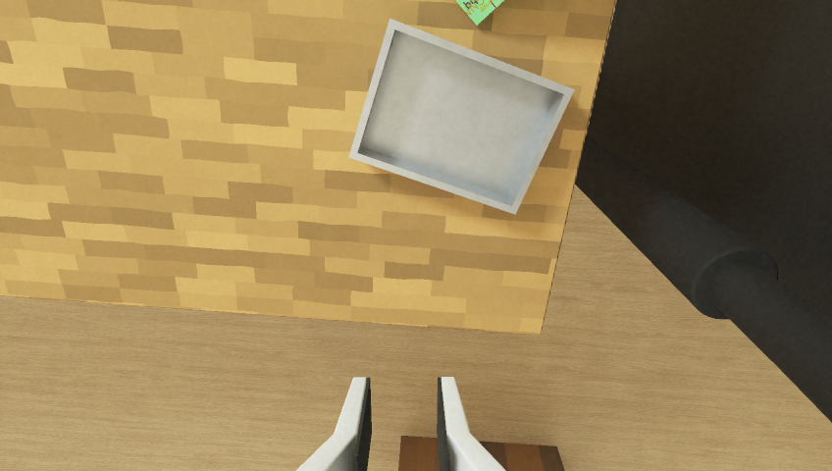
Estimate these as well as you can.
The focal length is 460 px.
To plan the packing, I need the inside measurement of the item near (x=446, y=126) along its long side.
6.2 in.
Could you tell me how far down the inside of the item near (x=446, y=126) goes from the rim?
1.1 in.
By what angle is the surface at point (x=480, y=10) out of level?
40°.
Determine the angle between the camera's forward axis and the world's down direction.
24°.
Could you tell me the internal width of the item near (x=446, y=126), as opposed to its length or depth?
4.4 in.
